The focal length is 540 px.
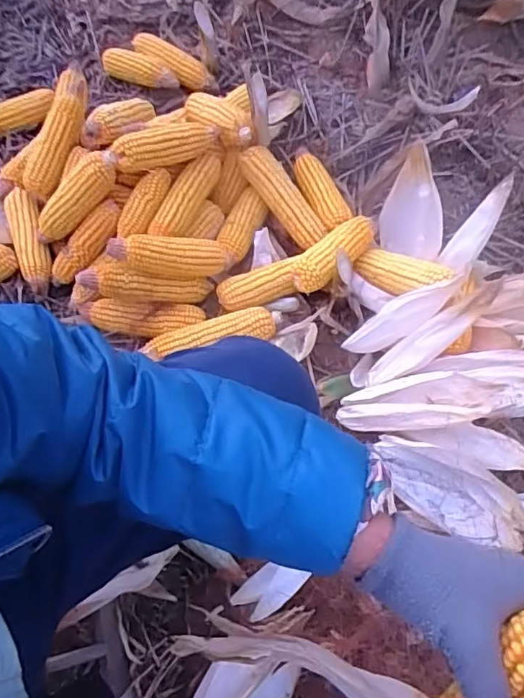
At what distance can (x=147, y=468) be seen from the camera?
295 millimetres

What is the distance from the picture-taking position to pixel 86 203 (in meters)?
0.859

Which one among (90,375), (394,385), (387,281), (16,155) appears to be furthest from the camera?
(16,155)

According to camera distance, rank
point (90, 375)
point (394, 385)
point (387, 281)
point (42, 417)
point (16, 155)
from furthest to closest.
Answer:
1. point (16, 155)
2. point (387, 281)
3. point (394, 385)
4. point (90, 375)
5. point (42, 417)

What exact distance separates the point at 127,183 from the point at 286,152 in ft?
1.119

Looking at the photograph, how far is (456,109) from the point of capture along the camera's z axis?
96.8 cm

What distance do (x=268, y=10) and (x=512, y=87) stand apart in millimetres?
536

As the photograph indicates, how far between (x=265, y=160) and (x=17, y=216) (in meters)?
0.443

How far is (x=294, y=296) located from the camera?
0.868 meters

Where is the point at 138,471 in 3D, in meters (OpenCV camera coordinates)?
(-0.069, 0.069, 0.295)

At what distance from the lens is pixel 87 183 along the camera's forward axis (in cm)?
84.1

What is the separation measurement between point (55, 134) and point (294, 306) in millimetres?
515

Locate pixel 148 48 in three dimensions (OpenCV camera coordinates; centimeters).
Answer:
(-24.1, -63.4, 117.7)

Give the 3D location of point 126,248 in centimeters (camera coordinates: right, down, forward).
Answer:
(-19.9, -14.5, 79.2)

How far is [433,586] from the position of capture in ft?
0.932

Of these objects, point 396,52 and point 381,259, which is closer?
point 381,259

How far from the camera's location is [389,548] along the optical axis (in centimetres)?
29.7

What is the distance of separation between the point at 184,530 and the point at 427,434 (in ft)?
1.609

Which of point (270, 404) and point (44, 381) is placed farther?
point (270, 404)

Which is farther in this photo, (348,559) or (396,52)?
(396,52)

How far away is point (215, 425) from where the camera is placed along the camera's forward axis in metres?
0.311

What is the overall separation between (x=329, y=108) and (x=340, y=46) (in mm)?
185

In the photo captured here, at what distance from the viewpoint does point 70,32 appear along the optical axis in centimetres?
128.1
